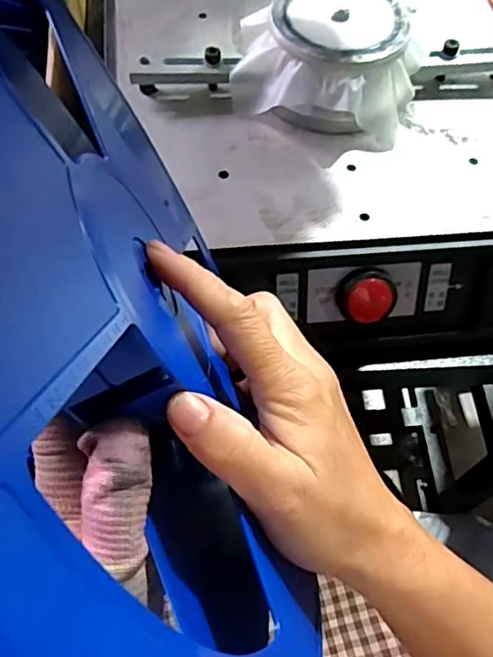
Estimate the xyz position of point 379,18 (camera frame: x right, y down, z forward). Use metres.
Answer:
(0.104, -0.242, 0.468)

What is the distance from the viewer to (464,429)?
1149 millimetres

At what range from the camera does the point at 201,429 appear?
19.4 centimetres

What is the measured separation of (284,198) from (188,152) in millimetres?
86

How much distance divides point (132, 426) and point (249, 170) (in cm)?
30.6

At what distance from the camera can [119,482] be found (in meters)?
0.193

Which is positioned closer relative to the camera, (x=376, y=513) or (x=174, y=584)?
(x=174, y=584)

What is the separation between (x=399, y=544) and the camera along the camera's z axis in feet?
0.750

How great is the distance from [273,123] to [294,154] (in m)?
0.037

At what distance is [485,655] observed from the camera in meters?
0.240

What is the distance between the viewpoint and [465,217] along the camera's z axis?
442 millimetres

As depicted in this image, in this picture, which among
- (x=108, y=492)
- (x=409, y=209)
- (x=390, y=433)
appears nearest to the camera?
(x=108, y=492)

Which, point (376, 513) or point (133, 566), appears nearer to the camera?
point (133, 566)

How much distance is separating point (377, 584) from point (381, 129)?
1.194ft

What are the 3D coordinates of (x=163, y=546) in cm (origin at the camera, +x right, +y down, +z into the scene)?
(-3.0, 7.9, 20.6)

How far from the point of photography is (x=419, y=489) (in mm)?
1033

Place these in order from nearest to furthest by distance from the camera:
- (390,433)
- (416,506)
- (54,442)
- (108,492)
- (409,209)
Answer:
(108,492) < (54,442) < (409,209) < (416,506) < (390,433)

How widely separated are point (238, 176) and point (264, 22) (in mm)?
128

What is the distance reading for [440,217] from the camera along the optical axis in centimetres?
43.9

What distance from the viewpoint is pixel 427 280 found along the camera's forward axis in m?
0.453

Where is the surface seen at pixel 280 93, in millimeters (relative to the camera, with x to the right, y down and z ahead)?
(27, -183, 465)

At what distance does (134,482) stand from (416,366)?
360 mm

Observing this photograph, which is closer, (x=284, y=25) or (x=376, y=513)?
(x=376, y=513)
